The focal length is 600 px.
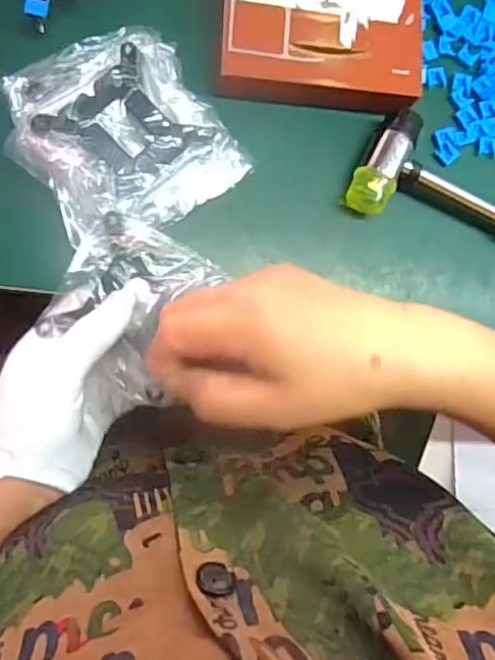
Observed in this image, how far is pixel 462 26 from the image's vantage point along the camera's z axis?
0.447 meters

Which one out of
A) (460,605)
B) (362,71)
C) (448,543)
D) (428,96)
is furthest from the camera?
(428,96)

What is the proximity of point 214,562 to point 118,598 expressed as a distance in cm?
4.4

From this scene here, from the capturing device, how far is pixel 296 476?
12.75 inches

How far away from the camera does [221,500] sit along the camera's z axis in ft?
0.993

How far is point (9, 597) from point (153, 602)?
6.8cm

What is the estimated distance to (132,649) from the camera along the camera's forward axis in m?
0.229

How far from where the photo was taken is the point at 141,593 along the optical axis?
0.867 ft

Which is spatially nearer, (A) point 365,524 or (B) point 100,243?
(A) point 365,524

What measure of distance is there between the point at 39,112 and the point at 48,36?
68mm

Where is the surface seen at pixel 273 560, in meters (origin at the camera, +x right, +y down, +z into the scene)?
(0.010, 0.098, 0.263)

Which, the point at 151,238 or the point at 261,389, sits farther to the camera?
the point at 151,238

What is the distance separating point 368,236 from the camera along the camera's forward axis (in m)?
0.424

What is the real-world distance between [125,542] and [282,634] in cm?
8.8

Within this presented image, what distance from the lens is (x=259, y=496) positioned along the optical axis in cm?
29.4

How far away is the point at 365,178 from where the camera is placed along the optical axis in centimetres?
40.7

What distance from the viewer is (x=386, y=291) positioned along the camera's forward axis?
16.61 inches

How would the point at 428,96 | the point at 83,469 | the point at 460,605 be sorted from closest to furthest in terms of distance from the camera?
the point at 460,605, the point at 83,469, the point at 428,96

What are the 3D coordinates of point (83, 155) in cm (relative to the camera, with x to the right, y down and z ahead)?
(-10.5, -11.1, 36.5)

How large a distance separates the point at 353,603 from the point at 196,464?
0.126 meters

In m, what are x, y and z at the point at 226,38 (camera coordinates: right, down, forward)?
(-0.014, -0.194, 0.383)

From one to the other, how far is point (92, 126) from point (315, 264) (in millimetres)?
174

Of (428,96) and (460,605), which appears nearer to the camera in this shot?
(460,605)
